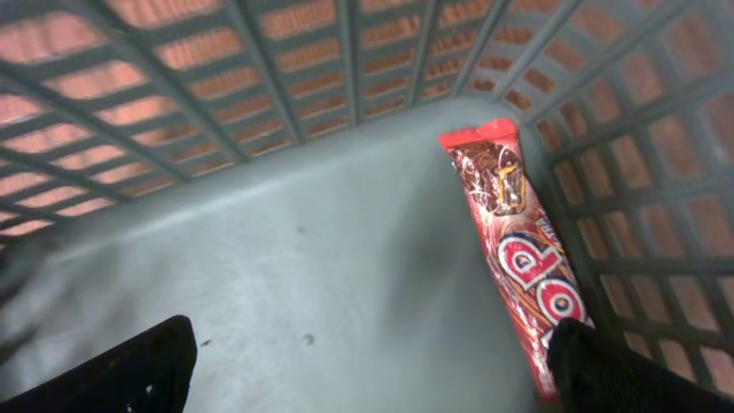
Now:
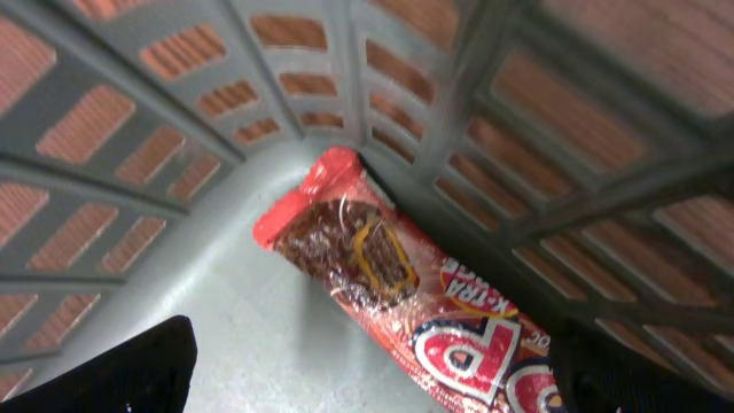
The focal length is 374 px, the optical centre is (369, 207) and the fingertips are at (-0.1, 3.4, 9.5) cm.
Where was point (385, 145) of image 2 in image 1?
[543, 132]
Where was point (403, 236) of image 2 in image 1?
[527, 182]
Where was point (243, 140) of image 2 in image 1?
[470, 86]
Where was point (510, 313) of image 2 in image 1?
[560, 250]
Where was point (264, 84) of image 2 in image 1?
[517, 67]
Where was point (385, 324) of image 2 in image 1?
[491, 223]
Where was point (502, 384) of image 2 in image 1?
[537, 283]
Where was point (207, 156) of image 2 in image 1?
[449, 83]
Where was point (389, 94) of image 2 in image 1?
[581, 107]
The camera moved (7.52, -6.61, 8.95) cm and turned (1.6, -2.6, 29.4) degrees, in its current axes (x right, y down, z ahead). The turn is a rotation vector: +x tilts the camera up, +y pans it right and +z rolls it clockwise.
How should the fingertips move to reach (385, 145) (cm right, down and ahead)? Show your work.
In image 1: (543, 132)
Lens distortion: small
Without the rotation = (543, 132) rotated by (-1.6, 2.6, -29.4) degrees = (504, 60)
Shift in x = 504 − 385 = 119 px
Pixels from centre = 504 − 369 = 135 px
Depth = (focal length × move right − pixels from centre × move ahead) / shift = (374 × 7.52 − 135 × 8.95) / 119 = (2812.48 − 1208.25) / 119 = 1604.23 / 119 = 13.5 cm
Right of the camera = (x − centre x) × depth / focal length = (385 − 369) × 13.5 / 374 = 0.6 cm
Down from the camera = (y − centre y) × depth / focal length = (145 − 207) × 13.5 / 374 = -2.2 cm
From the fingertips = (right, down, depth) − fingertips = (0.6, -2.2, 13.5) − (-0.1, 3.4, 9.5) = (0.7, -5.6, 4.0) cm
Between the fingers? no
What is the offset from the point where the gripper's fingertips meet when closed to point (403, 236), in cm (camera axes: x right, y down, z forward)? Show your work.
In image 1: (527, 182)
Lens distortion: small
Without the rotation = (527, 182) rotated by (-1.6, 2.6, -29.4) degrees = (515, 112)
Shift in y = 112 − 236 = -124 px
Pixels from centre = 112 − 207 = -95 px
Depth = (focal length × move down − pixels from centre × move ahead) / shift = (374 × (-6.61) − (-95) × 8.95) / (-124) = (-2472.14 − (-850.25)) / (-124) = -1621.89 / (-124) = 13.1 cm
Right of the camera = (x − centre x) × depth / focal length = (403 − 369) × 13.1 / 374 = 1.2 cm
Down from the camera = (y − centre y) × depth / focal length = (236 − 207) × 13.1 / 374 = 1.0 cm
From the fingertips = (right, down, depth) − fingertips = (1.2, 1.0, 13.1) − (-0.1, 3.4, 9.5) = (1.3, -2.4, 3.6) cm
Between the fingers? no
